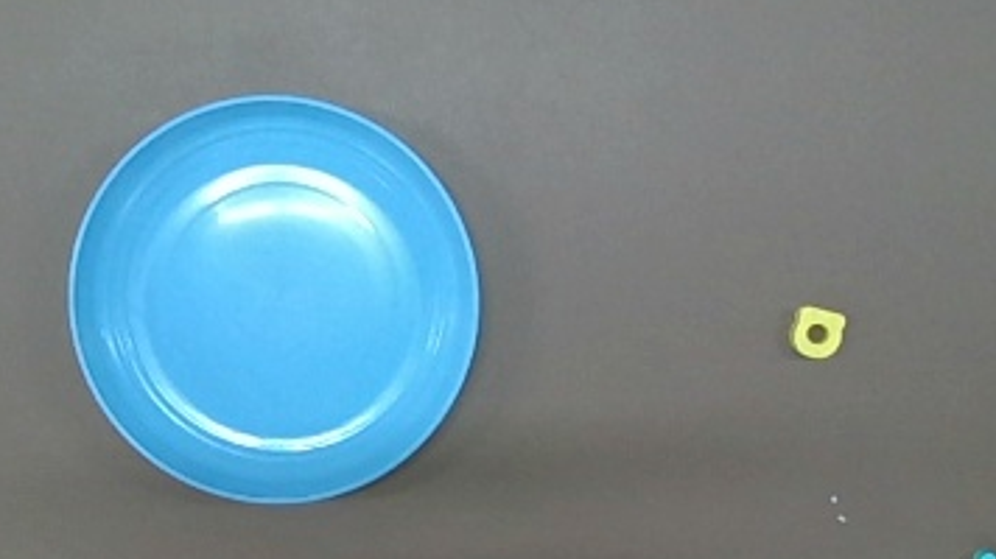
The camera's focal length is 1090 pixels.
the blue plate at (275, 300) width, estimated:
19.8 centimeters
